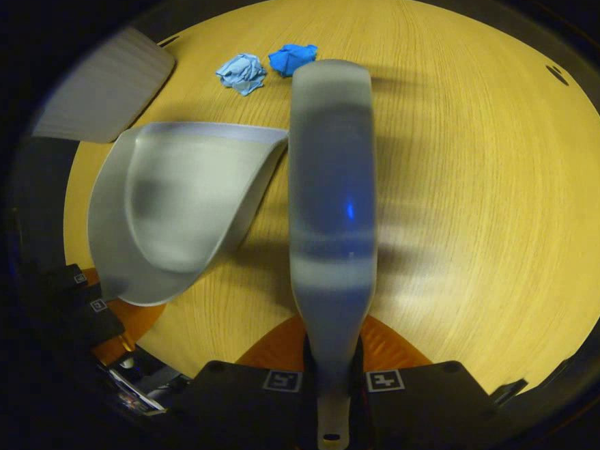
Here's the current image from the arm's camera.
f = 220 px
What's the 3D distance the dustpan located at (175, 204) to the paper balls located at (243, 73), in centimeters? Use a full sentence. Going straight from the dustpan located at (175, 204) to the paper balls located at (243, 73) covers 14.7 cm.
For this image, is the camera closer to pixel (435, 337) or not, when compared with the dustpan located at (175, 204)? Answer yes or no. Yes.
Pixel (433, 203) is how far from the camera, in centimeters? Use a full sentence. From the lens, pixel (433, 203) is about 12.4 cm away.
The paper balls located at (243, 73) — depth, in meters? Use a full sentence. The estimated depth of the paper balls located at (243, 73) from the camera is 0.144 m.
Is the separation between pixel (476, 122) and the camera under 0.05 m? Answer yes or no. No.
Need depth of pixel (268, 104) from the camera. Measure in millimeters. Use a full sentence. From where the picture was taken, pixel (268, 104) is about 152 mm away.
